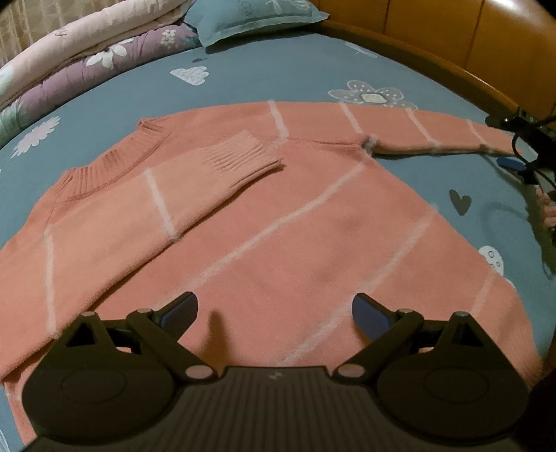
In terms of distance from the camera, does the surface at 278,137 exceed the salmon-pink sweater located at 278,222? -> yes
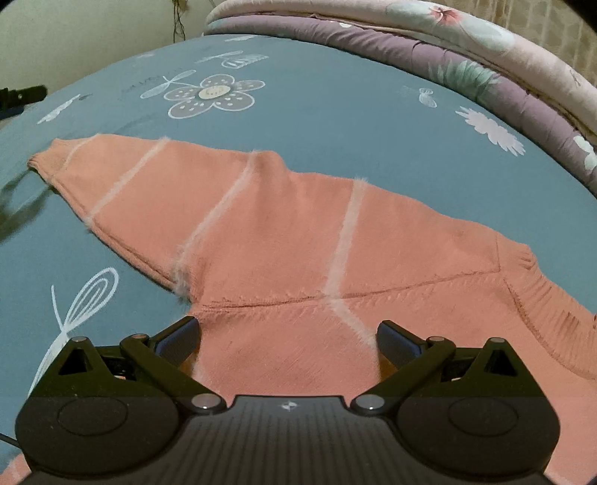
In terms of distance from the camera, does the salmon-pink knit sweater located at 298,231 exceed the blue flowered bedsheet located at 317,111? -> no
